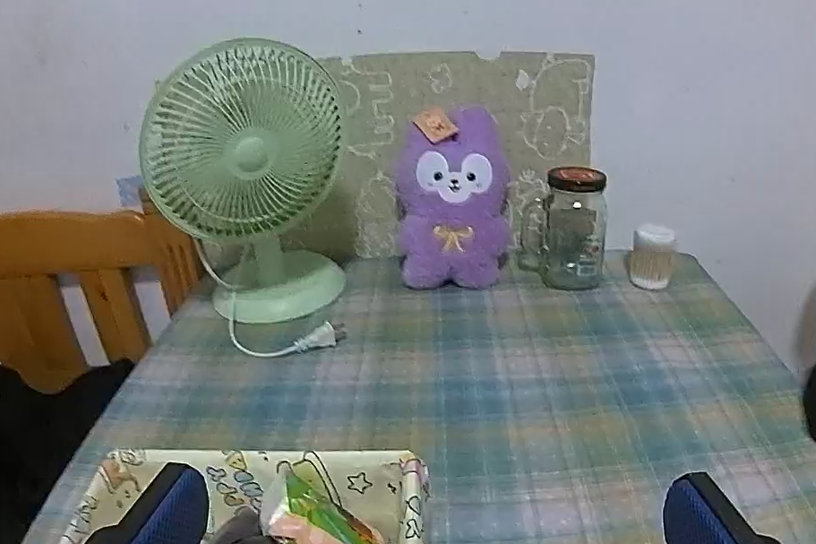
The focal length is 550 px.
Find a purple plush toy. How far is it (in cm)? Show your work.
Location: (449, 184)
Edge pixels: (401, 198), (505, 197)
Size in pixels = sqrt((505 - 401)^2 + (198 - 197)^2) = 104 px
Real size ≈ 12.7 cm
Distance from the camera = focal length * real size / size in pixels = 550 * 12.7 / 104 = 67.2 cm
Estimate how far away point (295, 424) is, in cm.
47.1
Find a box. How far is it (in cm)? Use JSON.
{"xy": [383, 487], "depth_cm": 30.3}
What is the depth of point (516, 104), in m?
0.677
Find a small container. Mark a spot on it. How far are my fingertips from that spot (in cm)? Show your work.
Where the fingertips would meet: at (430, 455), depth ≈ 13.1 cm
Small container: at (562, 240), depth ≈ 64.9 cm
Ahead = object depth - fingertip depth = 64.9 - 13.1 = 51.8 cm
Right of the fingertips ≈ 15.8 cm
Down from the fingertips ≈ -12.0 cm
Total distance = sqrt(ahead^2 + right^2 + down^2) = sqrt(51.8^2 + 15.8^2 + (-12.0)^2) = 55.5 cm
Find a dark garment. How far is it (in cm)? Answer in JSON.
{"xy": [5, 438], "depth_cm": 66.2}
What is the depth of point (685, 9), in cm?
60.2
